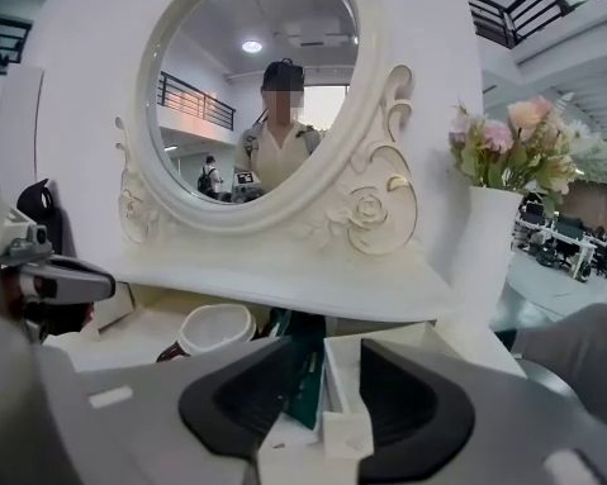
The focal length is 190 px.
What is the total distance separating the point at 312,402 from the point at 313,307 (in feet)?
0.335

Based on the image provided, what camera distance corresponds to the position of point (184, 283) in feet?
0.885

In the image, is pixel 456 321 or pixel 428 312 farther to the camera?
pixel 456 321

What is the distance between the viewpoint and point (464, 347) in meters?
0.207

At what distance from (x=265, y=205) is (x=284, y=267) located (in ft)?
0.347

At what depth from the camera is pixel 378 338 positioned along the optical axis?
8.01 inches

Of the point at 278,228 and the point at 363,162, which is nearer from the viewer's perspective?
the point at 363,162

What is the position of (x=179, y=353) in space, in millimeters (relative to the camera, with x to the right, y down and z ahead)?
(-141, 122, 179)

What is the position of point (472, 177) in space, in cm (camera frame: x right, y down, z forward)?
(22.8, -9.1, 19.6)

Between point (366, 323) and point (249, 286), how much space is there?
16.5 centimetres

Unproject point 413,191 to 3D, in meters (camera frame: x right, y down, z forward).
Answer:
(0.168, -0.080, 0.259)

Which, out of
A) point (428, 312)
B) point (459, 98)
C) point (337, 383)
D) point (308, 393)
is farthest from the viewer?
point (459, 98)

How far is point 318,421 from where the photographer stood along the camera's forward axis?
5.38 inches

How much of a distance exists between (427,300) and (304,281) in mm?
168

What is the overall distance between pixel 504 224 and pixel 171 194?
1.805ft

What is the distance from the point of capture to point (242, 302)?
266 millimetres

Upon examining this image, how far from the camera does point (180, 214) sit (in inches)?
13.67

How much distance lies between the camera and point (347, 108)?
0.240m

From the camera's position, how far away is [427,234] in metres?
0.311

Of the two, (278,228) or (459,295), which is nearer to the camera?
(459,295)

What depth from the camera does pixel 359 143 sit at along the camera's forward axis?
254 millimetres

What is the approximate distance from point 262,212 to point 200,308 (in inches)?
6.79

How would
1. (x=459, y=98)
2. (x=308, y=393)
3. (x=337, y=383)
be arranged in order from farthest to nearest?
(x=459, y=98)
(x=308, y=393)
(x=337, y=383)
